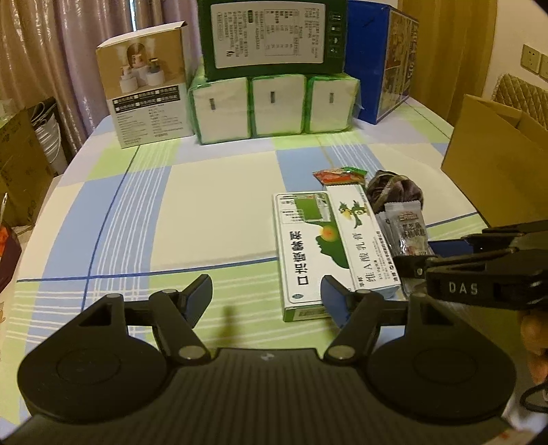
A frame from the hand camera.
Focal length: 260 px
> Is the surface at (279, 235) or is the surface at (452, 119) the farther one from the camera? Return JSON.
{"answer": "surface at (452, 119)"}
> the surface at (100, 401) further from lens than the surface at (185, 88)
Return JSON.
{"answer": false}
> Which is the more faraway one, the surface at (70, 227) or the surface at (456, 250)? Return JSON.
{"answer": "surface at (70, 227)"}
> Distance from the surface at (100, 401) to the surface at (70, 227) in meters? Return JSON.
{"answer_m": 0.305}
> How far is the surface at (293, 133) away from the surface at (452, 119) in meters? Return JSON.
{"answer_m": 0.750}
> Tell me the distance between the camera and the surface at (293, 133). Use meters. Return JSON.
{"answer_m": 0.386}
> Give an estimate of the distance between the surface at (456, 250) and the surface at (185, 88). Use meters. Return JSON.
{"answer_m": 0.391}
